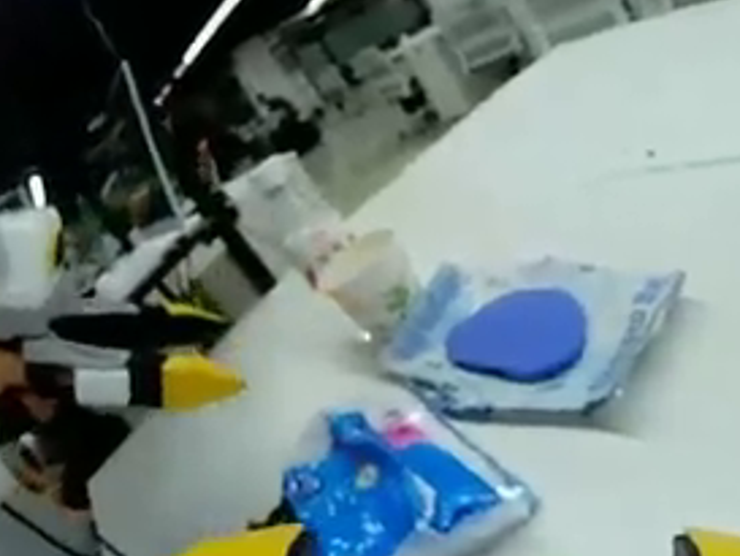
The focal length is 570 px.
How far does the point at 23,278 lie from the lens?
284 mm

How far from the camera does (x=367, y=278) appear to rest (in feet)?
1.396

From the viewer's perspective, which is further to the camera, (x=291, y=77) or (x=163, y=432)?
(x=291, y=77)

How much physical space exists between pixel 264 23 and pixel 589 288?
5.330m

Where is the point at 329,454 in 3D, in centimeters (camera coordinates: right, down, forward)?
(-2.7, 10.8, 34.1)

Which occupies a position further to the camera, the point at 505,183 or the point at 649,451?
the point at 505,183

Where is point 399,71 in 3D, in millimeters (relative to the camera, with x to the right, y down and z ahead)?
(201, -1645, 4388)

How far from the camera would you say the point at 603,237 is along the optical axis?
415mm

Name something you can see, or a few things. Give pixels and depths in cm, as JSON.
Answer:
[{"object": "snack pack", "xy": [394, 497], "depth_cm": 27.8}, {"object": "cup", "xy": [372, 272], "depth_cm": 42.6}]

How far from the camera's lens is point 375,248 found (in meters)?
0.478

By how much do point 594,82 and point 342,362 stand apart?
0.562 m

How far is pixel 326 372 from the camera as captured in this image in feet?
1.676

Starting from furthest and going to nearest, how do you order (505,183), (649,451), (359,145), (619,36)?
(359,145), (619,36), (505,183), (649,451)

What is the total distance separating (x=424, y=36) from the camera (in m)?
3.980

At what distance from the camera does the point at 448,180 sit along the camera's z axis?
29.95 inches

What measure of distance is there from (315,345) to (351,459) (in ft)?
0.835

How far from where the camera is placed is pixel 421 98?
441.4cm

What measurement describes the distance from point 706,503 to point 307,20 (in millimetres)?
5418
